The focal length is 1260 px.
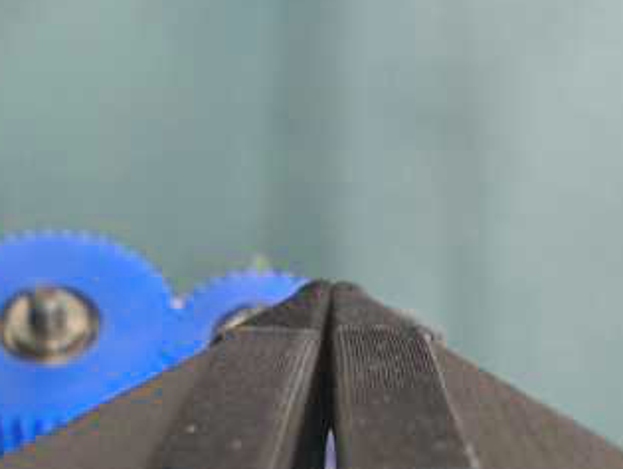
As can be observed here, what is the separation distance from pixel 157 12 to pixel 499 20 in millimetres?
181

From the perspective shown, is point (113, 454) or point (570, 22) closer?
point (113, 454)

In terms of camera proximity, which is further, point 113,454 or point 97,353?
point 97,353

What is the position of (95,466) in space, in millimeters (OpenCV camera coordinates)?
(-16, 17, 95)

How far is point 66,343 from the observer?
1.317ft

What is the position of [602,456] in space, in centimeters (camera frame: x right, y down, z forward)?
(2.2, 1.7, 9.5)

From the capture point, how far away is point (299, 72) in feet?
2.045

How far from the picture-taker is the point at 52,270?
1.396 feet

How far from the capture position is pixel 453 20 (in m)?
0.669

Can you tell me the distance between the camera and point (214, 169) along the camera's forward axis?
567mm

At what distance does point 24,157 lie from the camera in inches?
22.05

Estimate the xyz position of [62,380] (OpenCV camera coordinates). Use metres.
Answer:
(-0.077, 0.045, 0.393)

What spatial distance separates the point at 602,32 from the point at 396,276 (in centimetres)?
22.6

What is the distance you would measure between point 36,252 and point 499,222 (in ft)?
0.723

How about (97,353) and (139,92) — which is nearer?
(97,353)

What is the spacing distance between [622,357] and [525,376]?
0.146 ft

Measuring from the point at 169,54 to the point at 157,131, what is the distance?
0.192ft

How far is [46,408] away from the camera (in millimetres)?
385

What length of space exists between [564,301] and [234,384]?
431 millimetres

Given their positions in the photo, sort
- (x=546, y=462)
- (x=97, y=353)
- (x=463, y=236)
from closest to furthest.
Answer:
(x=546, y=462), (x=97, y=353), (x=463, y=236)

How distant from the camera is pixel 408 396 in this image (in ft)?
0.359

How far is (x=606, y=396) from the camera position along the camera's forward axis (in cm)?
49.6

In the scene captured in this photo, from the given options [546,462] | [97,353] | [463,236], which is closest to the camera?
[546,462]
